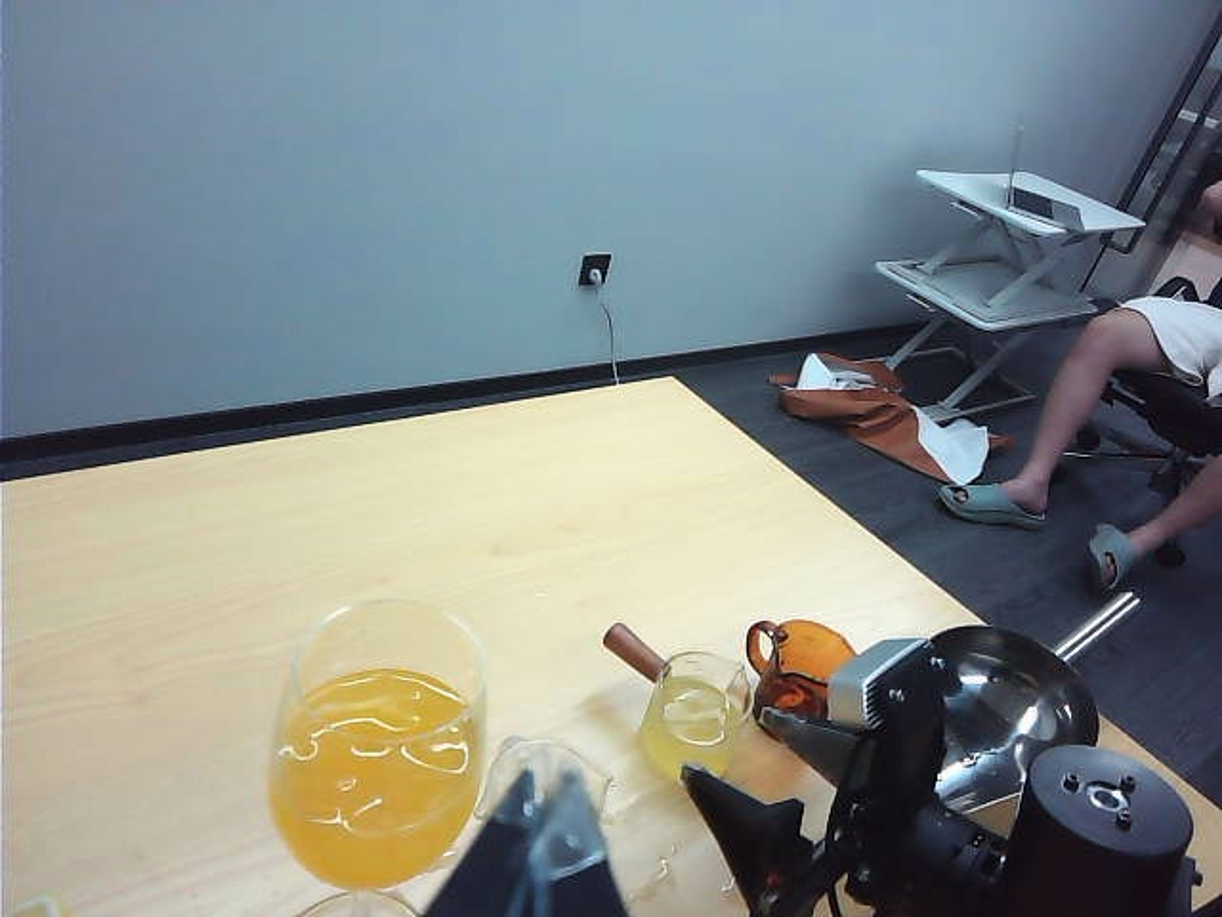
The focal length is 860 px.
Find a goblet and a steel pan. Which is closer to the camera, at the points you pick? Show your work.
Goblet: pixel (377, 763), depth ≈ 29.0 cm
Steel pan: pixel (1003, 698), depth ≈ 61.5 cm
Comparison: 29.0 < 61.5
Closer to the camera: goblet
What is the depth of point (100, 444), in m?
1.856
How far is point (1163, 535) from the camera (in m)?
2.286
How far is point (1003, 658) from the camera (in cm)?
63.2
